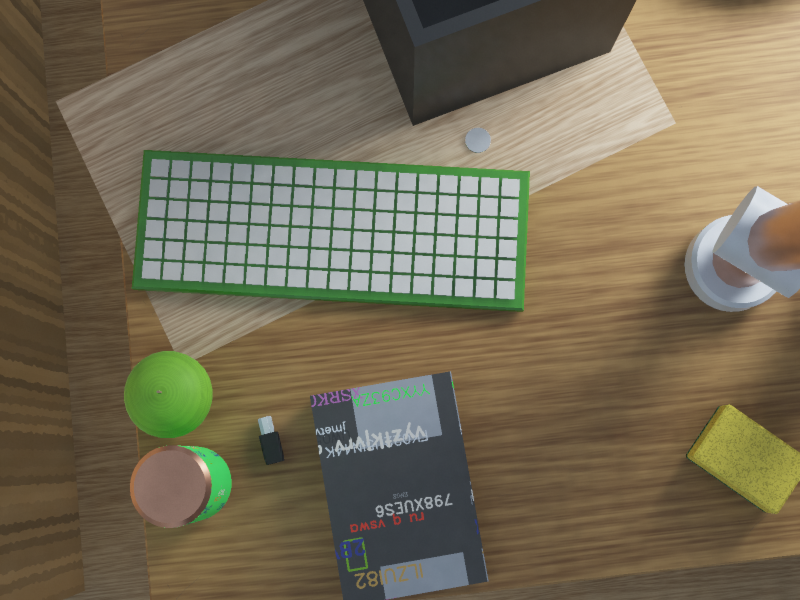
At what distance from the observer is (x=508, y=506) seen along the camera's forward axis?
109.0 cm

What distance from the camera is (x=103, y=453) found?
175.5 cm

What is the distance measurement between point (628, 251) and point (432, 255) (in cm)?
18.2

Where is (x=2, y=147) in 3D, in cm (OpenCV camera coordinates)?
(-51.7, -19.8, 157.4)

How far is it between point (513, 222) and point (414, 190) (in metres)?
0.095

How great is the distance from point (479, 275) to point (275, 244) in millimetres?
188

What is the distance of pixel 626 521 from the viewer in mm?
1088

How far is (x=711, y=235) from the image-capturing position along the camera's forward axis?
3.564ft

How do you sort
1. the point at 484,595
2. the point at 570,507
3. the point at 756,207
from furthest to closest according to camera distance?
the point at 484,595
the point at 570,507
the point at 756,207

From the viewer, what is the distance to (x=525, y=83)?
3.738 feet

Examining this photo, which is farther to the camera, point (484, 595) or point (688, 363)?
point (484, 595)

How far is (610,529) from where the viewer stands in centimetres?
108.7

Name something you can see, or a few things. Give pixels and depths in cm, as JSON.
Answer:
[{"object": "plug", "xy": [270, 441], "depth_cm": 108.6}, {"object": "keyboard", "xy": [332, 230], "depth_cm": 110.9}]

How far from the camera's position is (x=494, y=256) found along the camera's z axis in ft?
3.617

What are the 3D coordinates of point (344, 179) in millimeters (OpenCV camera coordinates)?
(-51, -111, 1112)

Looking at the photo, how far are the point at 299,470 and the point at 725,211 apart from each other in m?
0.460

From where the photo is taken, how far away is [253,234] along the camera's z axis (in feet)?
3.629

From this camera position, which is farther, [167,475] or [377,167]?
[377,167]
